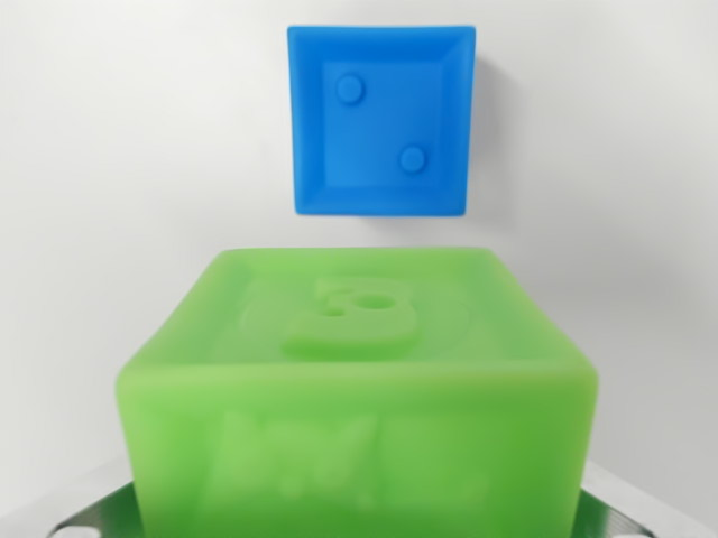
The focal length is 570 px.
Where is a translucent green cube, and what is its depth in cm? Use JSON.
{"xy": [328, 392], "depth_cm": 7.2}
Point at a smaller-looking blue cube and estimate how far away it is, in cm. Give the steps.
Pixel: (383, 94)
Edge pixels: (381, 27), (381, 214)
Apparent size = 214 - 27 = 187 px
Actual size: about 5.4 cm
Distance = focal length * actual size / apparent size = 570 * 5.4 / 187 = 16.5 cm
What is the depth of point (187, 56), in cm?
21.1
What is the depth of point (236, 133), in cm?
21.9
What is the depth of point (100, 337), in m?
0.243
